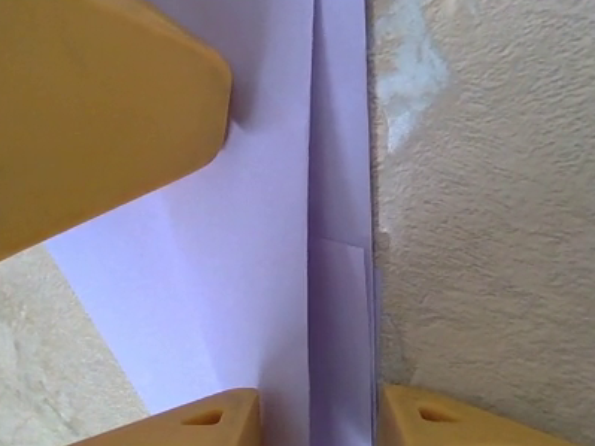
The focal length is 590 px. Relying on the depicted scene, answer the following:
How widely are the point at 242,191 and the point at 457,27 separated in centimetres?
4.4

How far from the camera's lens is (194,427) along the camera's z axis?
7.7cm

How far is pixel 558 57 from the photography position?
6.5 cm

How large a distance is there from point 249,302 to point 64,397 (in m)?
0.079

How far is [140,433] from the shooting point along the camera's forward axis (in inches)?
3.00

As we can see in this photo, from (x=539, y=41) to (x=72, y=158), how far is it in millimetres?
54

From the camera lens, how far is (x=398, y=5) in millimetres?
74

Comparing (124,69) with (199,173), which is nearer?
(124,69)

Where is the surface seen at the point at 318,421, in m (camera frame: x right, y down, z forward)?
(0.004, 0.034, 0.102)

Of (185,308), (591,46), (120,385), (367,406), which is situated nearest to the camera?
(591,46)

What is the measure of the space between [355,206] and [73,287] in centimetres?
8.2

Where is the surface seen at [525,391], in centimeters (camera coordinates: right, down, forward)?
(3.1, 2.3, 7.9)

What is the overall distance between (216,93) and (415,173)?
0.096ft

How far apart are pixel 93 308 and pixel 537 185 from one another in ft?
0.339

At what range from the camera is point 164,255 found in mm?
116

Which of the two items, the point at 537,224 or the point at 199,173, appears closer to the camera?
the point at 537,224

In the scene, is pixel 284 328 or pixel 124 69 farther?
pixel 284 328

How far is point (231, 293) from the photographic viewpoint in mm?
107

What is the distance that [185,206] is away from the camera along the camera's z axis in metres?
0.108

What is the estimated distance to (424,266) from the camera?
82 mm

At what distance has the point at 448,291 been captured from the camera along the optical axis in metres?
0.081

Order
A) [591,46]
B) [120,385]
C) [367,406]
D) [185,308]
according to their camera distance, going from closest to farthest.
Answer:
[591,46] < [367,406] < [185,308] < [120,385]

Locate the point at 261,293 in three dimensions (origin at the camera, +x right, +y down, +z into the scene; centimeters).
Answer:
(-0.6, 1.2, 10.2)
